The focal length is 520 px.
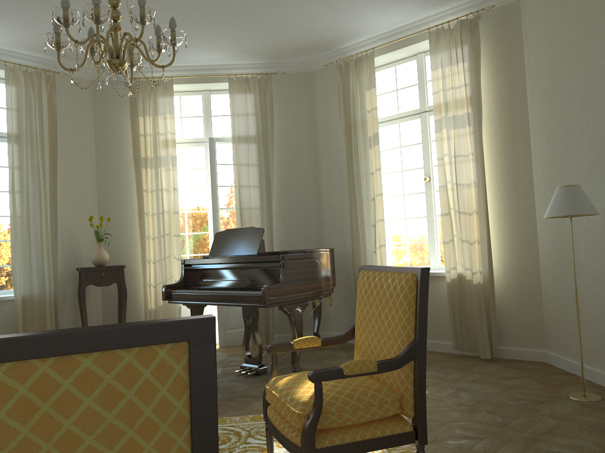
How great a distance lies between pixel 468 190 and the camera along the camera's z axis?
205 inches

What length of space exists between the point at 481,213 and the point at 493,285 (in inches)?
28.2

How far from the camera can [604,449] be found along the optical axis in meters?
2.90

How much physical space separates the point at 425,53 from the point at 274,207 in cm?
260

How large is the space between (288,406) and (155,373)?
141 cm

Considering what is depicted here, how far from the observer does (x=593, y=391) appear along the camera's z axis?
3.94 m

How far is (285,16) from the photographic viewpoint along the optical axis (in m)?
5.41

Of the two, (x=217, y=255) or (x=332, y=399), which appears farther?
(x=217, y=255)

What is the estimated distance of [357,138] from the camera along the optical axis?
6.19m

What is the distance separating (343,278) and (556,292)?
8.34ft

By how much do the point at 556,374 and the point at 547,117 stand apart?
7.42 feet

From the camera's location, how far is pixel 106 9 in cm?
250

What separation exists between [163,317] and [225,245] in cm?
187

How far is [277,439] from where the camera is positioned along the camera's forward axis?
2.39 metres

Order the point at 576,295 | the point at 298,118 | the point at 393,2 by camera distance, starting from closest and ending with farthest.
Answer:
the point at 576,295 < the point at 393,2 < the point at 298,118

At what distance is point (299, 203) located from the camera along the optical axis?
22.2 feet

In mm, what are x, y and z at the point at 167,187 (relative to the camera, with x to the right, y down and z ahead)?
(-1682, -489, 6527)

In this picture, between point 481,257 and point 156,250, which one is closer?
point 481,257

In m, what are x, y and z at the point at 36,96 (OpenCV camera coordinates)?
(-3.04, -1.49, 5.99)

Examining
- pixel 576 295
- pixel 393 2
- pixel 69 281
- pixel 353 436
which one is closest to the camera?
pixel 353 436

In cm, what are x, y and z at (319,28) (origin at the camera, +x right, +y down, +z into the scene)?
(19, -218, 575)

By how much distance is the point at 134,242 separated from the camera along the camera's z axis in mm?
6633

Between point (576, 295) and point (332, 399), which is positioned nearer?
point (332, 399)
